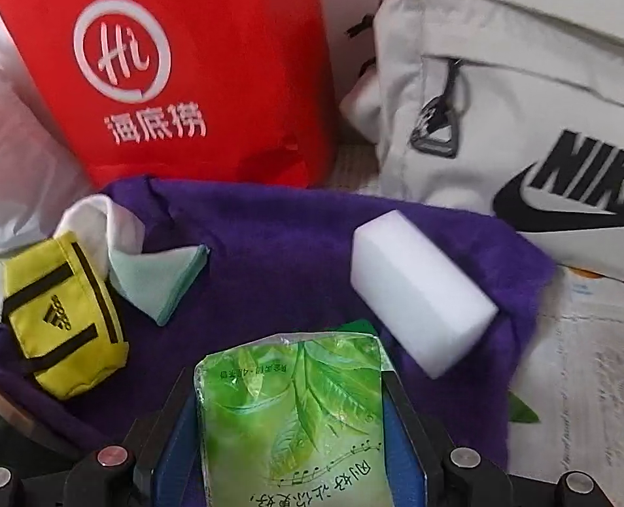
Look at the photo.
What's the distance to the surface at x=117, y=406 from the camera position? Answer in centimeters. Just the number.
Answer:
21.8
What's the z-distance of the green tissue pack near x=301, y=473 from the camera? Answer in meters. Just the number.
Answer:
0.092
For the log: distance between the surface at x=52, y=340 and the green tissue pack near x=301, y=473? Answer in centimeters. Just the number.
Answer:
21.7
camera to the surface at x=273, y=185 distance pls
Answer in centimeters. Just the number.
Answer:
29.2
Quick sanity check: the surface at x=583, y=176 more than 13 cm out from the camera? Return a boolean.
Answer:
True
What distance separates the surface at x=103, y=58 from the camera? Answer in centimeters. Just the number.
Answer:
23.8
